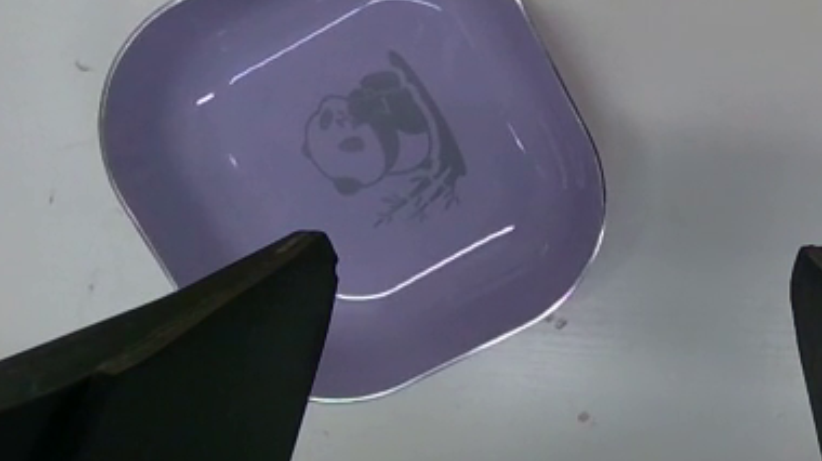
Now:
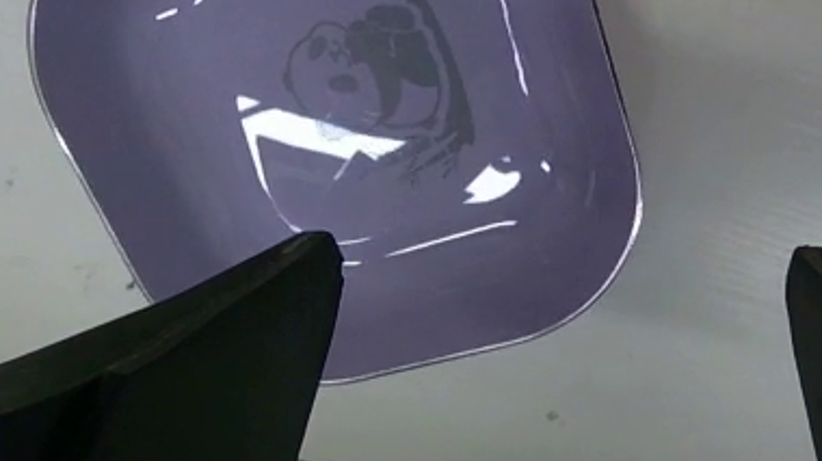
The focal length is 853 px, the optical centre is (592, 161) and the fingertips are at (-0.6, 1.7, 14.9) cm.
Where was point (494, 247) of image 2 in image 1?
[496, 254]
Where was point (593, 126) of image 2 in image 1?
[558, 135]
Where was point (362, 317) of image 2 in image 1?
[393, 334]
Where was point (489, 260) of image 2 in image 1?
[494, 266]
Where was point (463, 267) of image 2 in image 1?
[473, 276]
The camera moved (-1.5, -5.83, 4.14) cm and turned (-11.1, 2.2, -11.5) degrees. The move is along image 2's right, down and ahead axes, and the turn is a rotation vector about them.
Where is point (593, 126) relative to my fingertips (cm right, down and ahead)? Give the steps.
Same point in image 1: (558, 135)
Lens distortion: small
Without the rotation = (558, 135) rotated by (11.1, -2.2, 11.5) degrees = (547, -43)
Disparity in y = -43 - 126 = -169 px
Pixels from centre = -43 - 161 = -204 px
Depth = (focal length * move down - pixels from centre * move ahead) / disparity = (853 * (-5.83) - (-204) * 4.14) / (-169) = (-4972.99 - (-844.56)) / (-169) = -4128.43 / (-169) = 24.4 cm
Right of the camera = (x - centre x) * depth / focal length = (593 - 592) * 24.4 / 853 = 0.0 cm
Down from the camera = (y - centre y) * depth / focal length = (126 - 161) * 24.4 / 853 = -1.0 cm
Offset = (right, down, depth) - fingertips = (0.0, -1.0, 24.4) - (-0.6, 1.7, 14.9) = (0.6, -2.7, 9.5) cm
If I closed now, would that point be between the fingertips? no
